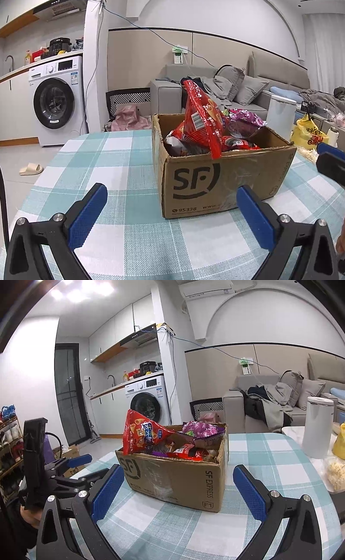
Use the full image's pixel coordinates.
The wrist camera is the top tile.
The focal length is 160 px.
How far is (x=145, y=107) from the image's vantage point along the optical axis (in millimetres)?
2058

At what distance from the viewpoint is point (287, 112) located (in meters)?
0.571

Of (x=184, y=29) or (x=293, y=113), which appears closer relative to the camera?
(x=293, y=113)

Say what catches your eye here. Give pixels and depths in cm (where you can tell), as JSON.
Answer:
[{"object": "table", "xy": [130, 246], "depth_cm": 15.6}, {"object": "purple bag", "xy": [245, 119], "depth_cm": 23.7}, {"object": "yellow bag", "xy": [308, 133]}, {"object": "tall red snack bag", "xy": [202, 118], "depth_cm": 15.5}, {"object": "open cardboard SF box", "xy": [226, 180], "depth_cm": 18.2}, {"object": "washing machine", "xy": [55, 100], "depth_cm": 125.0}]

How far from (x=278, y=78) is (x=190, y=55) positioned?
1749 millimetres

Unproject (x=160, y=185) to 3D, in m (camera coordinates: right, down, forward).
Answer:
(-0.015, 0.059, 0.195)

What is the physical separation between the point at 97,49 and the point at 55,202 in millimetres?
1571

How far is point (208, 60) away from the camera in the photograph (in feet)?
6.887

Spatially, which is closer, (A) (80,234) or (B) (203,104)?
(A) (80,234)

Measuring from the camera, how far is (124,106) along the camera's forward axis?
6.563ft

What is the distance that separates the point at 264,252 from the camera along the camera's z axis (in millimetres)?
136

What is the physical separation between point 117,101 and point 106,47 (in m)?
0.786

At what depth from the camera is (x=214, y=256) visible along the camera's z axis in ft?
0.474

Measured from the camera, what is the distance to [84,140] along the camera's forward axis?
17.23 inches

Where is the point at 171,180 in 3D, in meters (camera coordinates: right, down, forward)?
(-0.001, 0.045, 0.168)

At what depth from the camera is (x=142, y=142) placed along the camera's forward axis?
0.434 metres

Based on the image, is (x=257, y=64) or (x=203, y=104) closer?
(x=203, y=104)

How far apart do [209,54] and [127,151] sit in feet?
7.409
